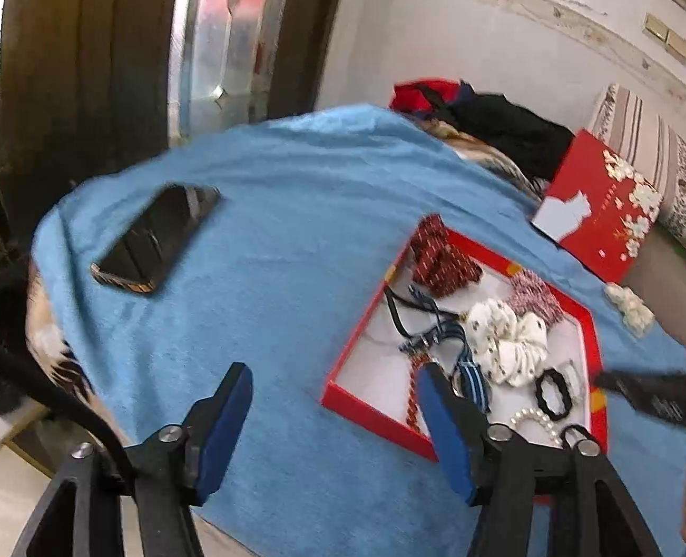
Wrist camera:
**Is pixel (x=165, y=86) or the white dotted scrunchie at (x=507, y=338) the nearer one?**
I'd say the white dotted scrunchie at (x=507, y=338).

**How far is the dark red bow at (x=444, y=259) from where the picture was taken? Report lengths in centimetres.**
About 30.7 centimetres.

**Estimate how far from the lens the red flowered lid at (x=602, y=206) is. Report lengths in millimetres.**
Depth: 467 millimetres.

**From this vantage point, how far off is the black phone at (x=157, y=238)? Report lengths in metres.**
Maybe 0.277 metres.

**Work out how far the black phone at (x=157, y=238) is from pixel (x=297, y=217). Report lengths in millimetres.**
Roughly 156 millimetres in a straight line.

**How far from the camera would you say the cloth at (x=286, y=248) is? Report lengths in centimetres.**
I'd estimate 31.6 centimetres.

